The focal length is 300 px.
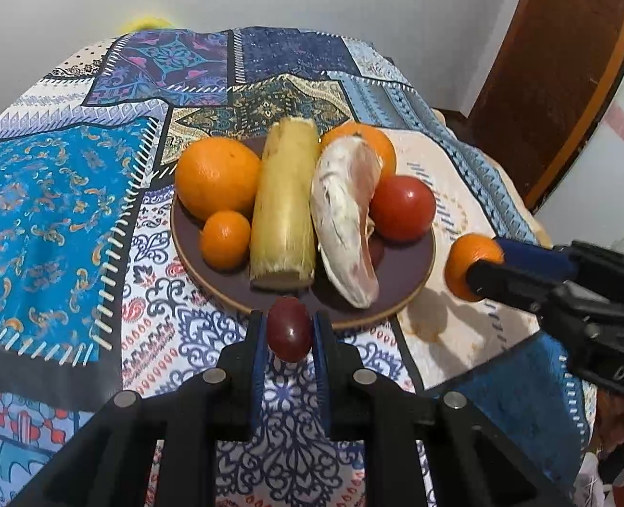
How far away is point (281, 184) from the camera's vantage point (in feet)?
0.53

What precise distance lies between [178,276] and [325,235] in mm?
92

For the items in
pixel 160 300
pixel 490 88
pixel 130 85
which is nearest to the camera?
pixel 160 300

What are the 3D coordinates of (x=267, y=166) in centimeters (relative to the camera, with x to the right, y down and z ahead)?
(-2.6, -5.1, 16.9)

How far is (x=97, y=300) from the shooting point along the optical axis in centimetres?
14.5

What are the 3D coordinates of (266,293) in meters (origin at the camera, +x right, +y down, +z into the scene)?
(-0.026, 0.023, 0.166)

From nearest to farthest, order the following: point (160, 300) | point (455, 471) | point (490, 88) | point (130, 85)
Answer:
point (455, 471) → point (160, 300) → point (130, 85) → point (490, 88)

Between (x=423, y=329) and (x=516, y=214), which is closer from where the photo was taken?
(x=423, y=329)

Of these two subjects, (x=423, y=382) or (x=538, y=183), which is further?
(x=538, y=183)

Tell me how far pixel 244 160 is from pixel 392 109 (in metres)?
0.32

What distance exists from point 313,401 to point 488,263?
114mm

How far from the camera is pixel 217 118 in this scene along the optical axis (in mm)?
298

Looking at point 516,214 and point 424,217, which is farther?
point 516,214

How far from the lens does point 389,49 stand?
4.185 ft

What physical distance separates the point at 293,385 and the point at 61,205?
22.0cm

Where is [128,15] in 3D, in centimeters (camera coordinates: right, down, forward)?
(-67.6, -90.1, 67.4)

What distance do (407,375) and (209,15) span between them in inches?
51.26

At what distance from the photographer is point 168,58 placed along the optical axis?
0.34 meters

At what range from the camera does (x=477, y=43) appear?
1.37m

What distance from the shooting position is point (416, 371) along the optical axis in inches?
6.57

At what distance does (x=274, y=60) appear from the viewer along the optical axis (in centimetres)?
38.8

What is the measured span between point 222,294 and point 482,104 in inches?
88.74

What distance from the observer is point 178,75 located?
329 millimetres
